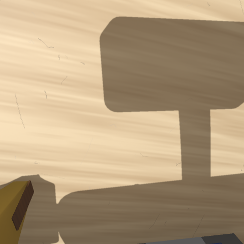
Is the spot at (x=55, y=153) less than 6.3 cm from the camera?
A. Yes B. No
B. No
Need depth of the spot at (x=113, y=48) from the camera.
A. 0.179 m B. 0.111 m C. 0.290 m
B. 0.111 m
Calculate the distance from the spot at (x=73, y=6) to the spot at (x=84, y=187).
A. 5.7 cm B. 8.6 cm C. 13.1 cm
B. 8.6 cm
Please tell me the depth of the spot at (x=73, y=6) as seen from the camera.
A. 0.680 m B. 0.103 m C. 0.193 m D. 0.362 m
B. 0.103 m
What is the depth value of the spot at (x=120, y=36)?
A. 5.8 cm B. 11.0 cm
B. 11.0 cm
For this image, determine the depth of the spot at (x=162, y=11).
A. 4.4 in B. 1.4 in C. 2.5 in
A. 4.4 in
